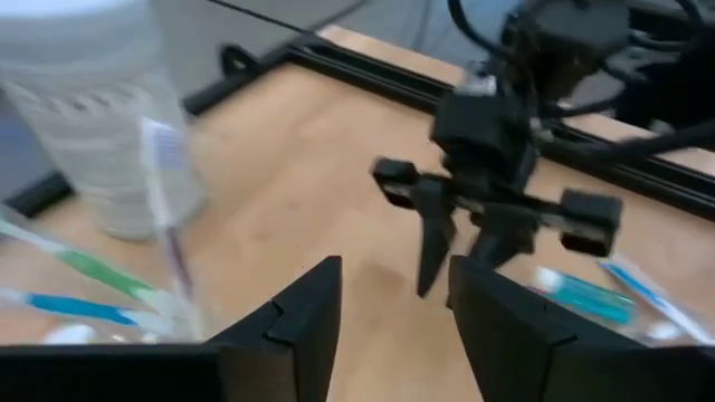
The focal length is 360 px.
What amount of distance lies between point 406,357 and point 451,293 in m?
0.225

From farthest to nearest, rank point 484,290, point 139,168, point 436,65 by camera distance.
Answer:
point 436,65, point 139,168, point 484,290

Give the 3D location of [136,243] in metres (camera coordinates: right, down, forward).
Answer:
(-0.219, 0.039, 0.351)

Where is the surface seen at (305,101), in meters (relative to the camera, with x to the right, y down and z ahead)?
(-0.083, -0.156, 0.546)

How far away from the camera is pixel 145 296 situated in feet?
0.822

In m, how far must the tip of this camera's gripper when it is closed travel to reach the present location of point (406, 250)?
0.273

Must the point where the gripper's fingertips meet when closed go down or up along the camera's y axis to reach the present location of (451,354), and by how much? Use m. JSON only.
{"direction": "down", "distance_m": 0.110}

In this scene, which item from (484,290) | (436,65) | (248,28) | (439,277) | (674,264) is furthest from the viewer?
(248,28)

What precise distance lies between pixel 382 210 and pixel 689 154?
0.503m

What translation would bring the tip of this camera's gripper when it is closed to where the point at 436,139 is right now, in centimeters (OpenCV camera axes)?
(4.0, -6.3, 13.0)

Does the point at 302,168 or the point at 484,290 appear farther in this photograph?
the point at 302,168

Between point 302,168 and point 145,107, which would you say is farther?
point 302,168

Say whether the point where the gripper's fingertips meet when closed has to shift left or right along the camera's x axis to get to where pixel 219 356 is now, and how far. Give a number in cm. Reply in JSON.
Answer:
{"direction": "left", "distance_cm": 2.4}

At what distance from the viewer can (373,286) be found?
0.347m

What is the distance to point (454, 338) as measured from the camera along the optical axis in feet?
1.047

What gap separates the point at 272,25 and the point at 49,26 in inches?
114.09

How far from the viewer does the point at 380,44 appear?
0.698 m

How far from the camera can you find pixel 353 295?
338 mm

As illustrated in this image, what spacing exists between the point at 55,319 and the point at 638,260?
22.61 inches

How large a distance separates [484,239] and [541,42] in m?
0.129

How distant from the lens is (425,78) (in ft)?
1.955

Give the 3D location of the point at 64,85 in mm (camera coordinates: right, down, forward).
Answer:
(-189, -76, 229)

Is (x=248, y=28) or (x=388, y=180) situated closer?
(x=388, y=180)

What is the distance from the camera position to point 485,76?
0.605m

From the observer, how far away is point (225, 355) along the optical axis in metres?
0.036

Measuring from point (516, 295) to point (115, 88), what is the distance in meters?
0.279

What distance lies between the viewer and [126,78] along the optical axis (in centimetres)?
24.8
